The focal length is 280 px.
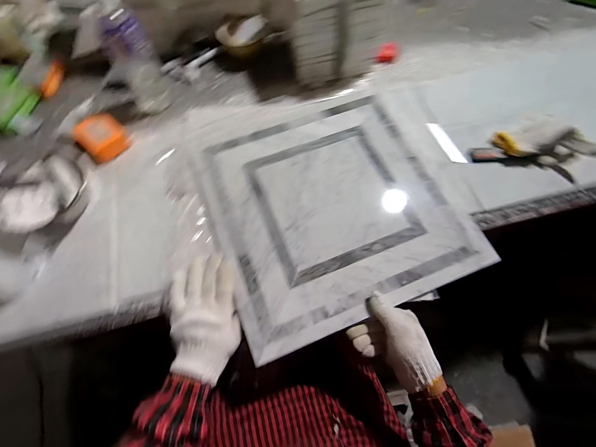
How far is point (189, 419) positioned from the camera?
0.343 metres

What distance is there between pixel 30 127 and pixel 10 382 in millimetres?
1216

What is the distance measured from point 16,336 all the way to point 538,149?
0.868 m

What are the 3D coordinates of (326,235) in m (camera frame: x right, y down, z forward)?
(0.045, 0.020, 0.457)

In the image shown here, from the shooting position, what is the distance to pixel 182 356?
0.382m

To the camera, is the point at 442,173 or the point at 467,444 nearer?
the point at 467,444

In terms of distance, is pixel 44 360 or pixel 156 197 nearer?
pixel 156 197

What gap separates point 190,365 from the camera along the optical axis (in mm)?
374

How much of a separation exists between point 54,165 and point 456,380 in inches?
54.18

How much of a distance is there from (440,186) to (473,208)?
64 millimetres

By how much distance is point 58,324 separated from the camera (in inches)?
16.49

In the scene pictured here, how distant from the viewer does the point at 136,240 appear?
1.542 feet

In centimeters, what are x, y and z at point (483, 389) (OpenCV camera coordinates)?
(69.0, 61.8, 105.4)

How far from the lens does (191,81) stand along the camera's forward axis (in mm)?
609

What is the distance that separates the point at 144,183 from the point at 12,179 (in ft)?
0.655

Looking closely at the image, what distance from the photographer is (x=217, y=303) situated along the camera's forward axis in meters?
0.411

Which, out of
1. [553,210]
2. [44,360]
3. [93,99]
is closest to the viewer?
[553,210]

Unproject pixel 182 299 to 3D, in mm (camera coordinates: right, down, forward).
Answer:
(-171, 112, 416)

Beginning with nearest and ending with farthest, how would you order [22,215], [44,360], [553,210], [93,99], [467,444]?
[467,444] < [22,215] < [553,210] < [93,99] < [44,360]

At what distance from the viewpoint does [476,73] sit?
1.994 feet

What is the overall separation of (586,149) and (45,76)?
102.5cm

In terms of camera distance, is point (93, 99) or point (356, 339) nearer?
point (356, 339)

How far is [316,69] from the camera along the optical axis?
592 millimetres
